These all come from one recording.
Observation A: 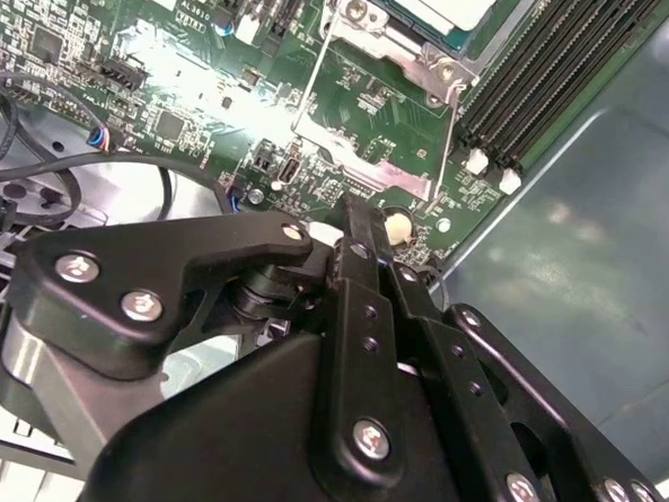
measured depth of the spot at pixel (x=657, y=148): 171 millimetres
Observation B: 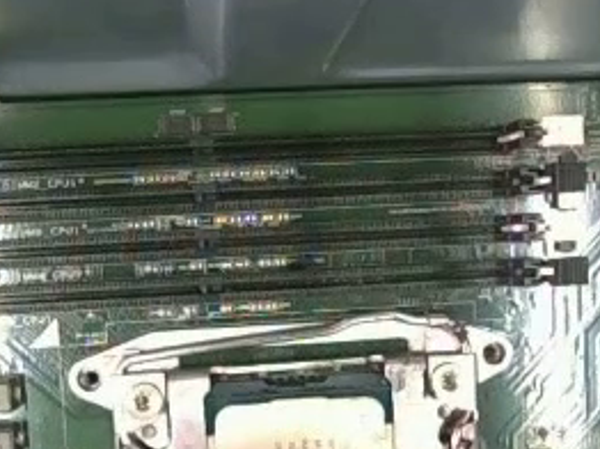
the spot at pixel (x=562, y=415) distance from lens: 218 millimetres
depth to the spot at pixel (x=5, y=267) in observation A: 208 millimetres
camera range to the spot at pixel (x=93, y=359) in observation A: 66 millimetres
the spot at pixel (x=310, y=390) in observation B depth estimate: 206 millimetres
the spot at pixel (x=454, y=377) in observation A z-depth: 86 millimetres
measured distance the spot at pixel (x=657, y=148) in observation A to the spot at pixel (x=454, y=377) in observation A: 146 millimetres
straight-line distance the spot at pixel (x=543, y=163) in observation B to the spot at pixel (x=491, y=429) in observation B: 65 millimetres
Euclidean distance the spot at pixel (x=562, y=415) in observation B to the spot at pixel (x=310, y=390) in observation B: 64 millimetres
